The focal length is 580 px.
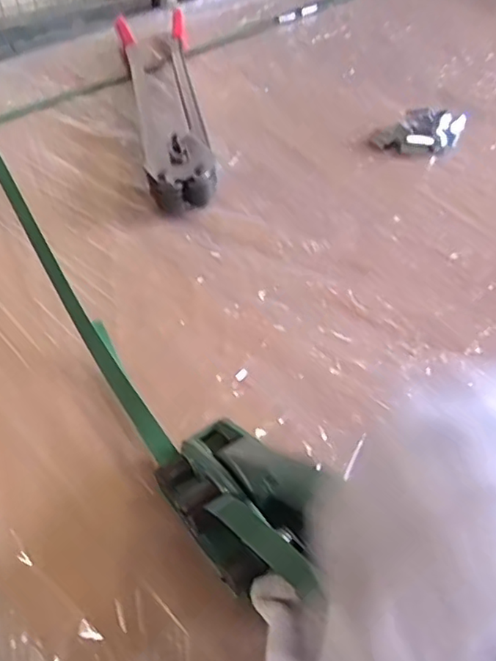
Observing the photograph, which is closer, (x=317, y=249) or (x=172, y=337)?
(x=172, y=337)

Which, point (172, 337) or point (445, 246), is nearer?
point (172, 337)

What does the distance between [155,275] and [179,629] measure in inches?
13.68

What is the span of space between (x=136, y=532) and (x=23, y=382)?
0.177m

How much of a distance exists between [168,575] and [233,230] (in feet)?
1.259

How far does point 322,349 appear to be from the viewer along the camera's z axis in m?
0.508

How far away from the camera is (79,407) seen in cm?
45.9

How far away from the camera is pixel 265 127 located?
791mm

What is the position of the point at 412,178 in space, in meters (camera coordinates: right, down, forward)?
(0.181, -0.165, 0.695)

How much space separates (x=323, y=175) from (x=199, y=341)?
0.975 ft

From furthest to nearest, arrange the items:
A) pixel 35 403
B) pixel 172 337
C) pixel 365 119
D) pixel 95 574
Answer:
pixel 365 119
pixel 172 337
pixel 35 403
pixel 95 574

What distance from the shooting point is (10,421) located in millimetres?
450

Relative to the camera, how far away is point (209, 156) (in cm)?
65.8

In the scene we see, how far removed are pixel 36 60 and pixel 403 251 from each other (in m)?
0.719

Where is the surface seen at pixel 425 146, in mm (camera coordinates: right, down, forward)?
(204, -209, 732)

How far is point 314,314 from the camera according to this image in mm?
538

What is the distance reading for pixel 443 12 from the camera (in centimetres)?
97.3

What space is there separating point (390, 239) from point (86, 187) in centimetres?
35.0

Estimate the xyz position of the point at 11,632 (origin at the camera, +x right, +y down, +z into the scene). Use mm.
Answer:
(-148, 189, 329)

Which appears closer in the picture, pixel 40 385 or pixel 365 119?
pixel 40 385

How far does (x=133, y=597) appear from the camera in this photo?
348mm

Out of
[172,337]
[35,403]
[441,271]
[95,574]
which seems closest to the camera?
[95,574]

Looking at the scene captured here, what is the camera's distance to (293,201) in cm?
67.9
